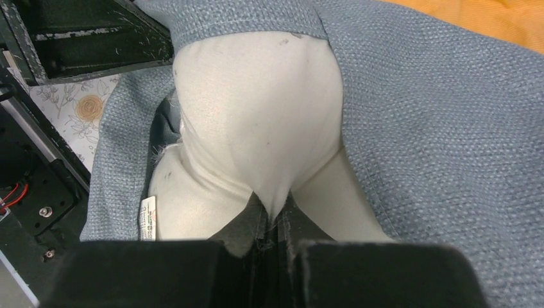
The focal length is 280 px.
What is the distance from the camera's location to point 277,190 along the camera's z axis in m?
0.127

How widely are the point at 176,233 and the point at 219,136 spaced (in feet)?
0.222

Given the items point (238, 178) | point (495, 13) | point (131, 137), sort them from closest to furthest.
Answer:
point (238, 178) → point (131, 137) → point (495, 13)

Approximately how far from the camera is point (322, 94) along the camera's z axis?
14.0 centimetres

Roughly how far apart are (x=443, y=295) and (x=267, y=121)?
10.6 centimetres

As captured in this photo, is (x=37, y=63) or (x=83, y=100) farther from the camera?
(x=83, y=100)

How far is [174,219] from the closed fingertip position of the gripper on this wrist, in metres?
0.062

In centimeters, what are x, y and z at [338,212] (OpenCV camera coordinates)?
(3.4, 2.9, 14.6)

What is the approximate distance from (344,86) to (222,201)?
0.088 meters

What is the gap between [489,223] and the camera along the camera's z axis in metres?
0.136

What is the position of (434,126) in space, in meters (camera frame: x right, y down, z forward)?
(0.086, -0.017, 0.148)

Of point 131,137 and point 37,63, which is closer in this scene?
point 37,63

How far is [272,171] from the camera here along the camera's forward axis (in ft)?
0.420

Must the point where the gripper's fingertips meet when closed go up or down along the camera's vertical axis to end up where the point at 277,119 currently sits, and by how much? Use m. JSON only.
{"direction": "up", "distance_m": 0.035}

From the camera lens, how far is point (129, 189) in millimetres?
187

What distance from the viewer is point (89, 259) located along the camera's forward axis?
0.107 feet

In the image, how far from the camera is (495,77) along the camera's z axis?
15.9 centimetres

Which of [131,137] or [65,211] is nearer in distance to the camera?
[131,137]

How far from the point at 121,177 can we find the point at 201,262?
0.184 meters

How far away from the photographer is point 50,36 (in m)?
0.144

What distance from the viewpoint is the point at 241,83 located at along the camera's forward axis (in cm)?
13.2

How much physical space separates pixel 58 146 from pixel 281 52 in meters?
0.399

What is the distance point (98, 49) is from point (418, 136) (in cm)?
18.5

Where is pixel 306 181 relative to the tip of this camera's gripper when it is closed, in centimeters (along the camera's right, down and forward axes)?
(1.8, -0.5, 0.0)

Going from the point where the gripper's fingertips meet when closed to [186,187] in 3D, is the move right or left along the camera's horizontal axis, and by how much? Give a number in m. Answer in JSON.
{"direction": "left", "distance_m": 0.050}

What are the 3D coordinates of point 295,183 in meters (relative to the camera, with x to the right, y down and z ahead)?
(0.011, 0.014, 0.143)

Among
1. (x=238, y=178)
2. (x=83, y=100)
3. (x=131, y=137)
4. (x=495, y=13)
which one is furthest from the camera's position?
(x=83, y=100)
